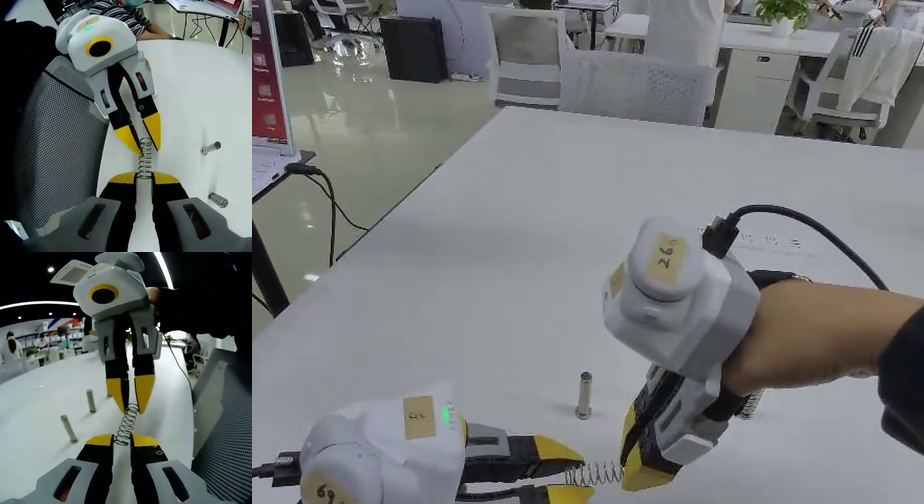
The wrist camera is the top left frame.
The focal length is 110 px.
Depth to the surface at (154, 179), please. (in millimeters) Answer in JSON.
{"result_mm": 90}
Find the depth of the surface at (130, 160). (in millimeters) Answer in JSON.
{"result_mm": 205}
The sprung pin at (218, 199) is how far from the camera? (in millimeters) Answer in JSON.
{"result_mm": 96}
